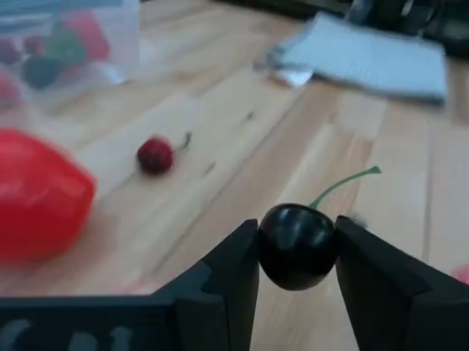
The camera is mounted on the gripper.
1. Which is the closer one to the gripper tips, the tiny red cherry at pixel (154, 155) or the small dark cherry at pixel (294, 262)?
the small dark cherry
